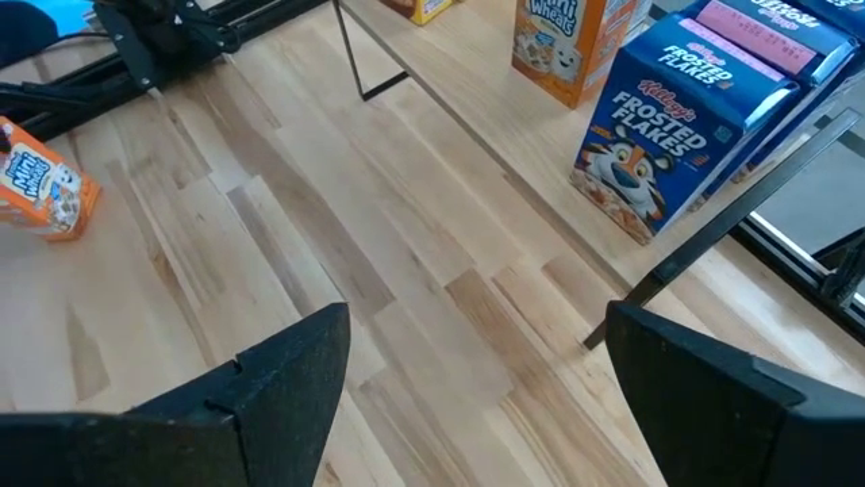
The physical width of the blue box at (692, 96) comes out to 7 cm.
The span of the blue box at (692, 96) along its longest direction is 12 cm.
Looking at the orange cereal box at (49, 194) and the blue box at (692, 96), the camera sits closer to the blue box.
